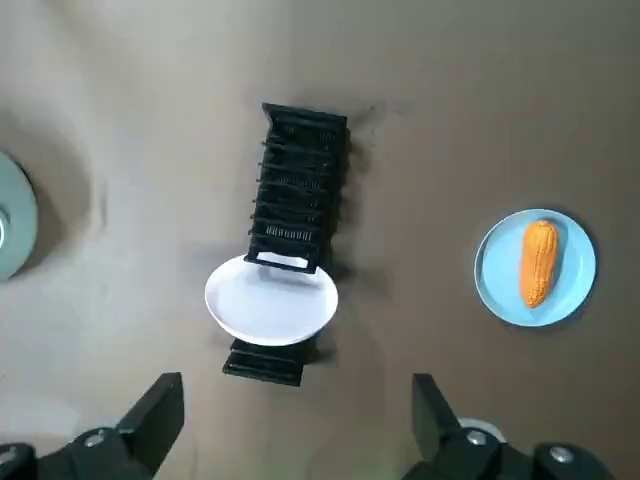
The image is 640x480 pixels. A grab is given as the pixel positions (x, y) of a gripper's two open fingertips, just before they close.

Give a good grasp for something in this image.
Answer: [[506, 255], [562, 257]]

